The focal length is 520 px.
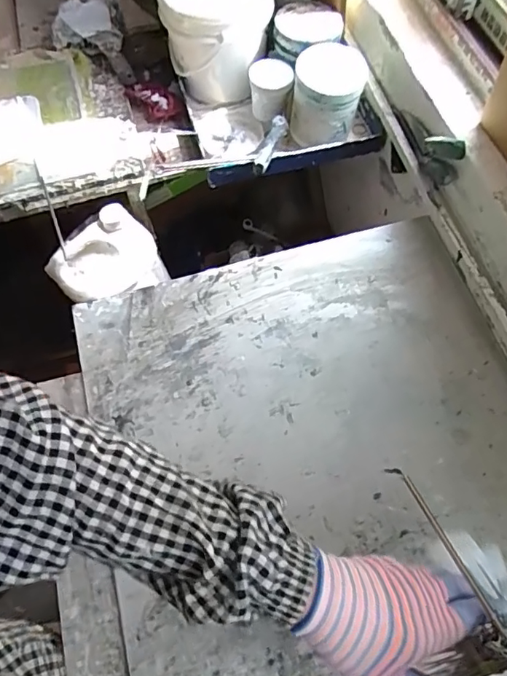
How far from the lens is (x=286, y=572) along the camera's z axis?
1.115 feet

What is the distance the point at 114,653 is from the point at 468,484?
1.579 ft

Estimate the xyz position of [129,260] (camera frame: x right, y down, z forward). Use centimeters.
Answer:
(-23.6, -14.8, 99.8)

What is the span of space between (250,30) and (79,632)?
0.940m

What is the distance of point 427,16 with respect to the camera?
78.5 centimetres

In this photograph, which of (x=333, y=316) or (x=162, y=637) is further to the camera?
(x=333, y=316)

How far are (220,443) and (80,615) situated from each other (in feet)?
0.877

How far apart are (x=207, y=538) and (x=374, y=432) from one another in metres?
0.424

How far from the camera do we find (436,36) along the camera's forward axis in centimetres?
78.1

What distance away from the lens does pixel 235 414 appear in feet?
2.395

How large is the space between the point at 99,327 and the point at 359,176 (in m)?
0.929

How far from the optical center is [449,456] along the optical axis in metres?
0.691

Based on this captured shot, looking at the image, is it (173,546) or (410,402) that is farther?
(410,402)

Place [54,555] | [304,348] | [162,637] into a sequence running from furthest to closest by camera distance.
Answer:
[304,348] → [162,637] → [54,555]

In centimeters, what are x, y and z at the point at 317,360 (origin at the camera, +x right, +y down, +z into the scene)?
(9.2, 3.3, 75.7)

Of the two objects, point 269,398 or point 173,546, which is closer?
point 173,546

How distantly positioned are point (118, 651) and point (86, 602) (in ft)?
0.226

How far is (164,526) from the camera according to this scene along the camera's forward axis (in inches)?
13.17

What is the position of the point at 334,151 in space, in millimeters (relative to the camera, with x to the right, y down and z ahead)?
(142, -326, 915)

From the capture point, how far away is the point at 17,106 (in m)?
0.988

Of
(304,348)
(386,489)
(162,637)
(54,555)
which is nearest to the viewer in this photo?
(54,555)

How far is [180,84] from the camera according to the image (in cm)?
94.3

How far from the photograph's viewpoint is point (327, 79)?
0.831 meters
